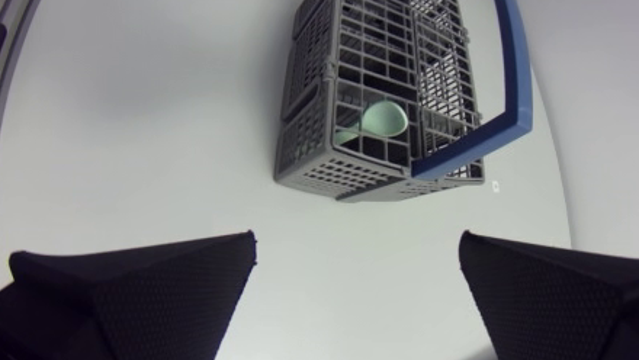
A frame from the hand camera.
How far are the surface at <552, 66> and the surface at <395, 320> from each other?
0.637 m

Distance from camera: which is greater, the surface at <552, 66> or the surface at <395, 320>?
The surface at <552, 66>

I'd like the distance from the camera to the surface at <494, 125>.
0.158 m

Need depth of the surface at <401, 193> from the camera.
0.289 m

In this picture, how far from the camera is the surface at <574, 80>?
0.520 m

Camera-to-surface at <564, 137> range?
0.559 m

